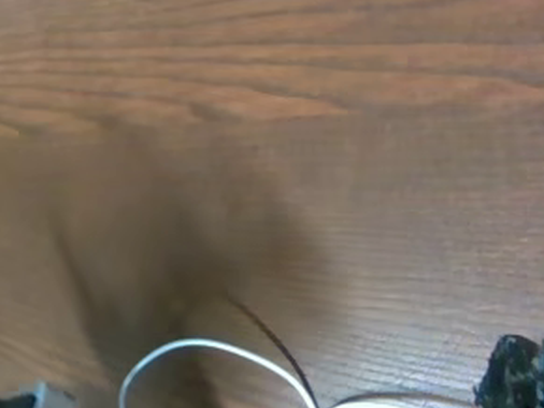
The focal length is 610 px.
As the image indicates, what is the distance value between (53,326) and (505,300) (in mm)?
293

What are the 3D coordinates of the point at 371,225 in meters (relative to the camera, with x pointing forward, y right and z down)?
(0.316, 0.048, 0.010)

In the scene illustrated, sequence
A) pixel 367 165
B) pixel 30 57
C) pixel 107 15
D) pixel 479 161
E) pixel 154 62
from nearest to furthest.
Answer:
1. pixel 479 161
2. pixel 367 165
3. pixel 154 62
4. pixel 107 15
5. pixel 30 57

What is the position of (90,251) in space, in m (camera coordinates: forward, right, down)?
(0.408, -0.125, 0.033)

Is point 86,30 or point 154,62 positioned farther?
point 86,30

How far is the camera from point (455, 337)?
0.294m

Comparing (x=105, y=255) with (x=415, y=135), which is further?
(x=105, y=255)

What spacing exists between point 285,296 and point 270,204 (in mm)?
51

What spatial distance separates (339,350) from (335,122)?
117 mm

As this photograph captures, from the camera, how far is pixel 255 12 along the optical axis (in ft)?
1.173

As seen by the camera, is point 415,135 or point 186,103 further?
point 186,103

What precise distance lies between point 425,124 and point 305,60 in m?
0.075

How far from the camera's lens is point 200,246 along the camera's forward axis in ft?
1.194

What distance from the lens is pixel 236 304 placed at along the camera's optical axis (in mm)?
350

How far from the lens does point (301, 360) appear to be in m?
0.328

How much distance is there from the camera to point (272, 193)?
0.344 metres

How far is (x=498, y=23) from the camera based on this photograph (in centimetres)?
29.5

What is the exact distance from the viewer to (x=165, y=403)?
36.8 centimetres

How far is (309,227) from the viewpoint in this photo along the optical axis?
33.2 centimetres

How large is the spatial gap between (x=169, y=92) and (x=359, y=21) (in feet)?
0.419

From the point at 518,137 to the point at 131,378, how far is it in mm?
259

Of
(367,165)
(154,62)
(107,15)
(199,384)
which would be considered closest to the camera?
(367,165)

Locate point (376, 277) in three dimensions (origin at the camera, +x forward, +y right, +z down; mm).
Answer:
(313, 50, 36)
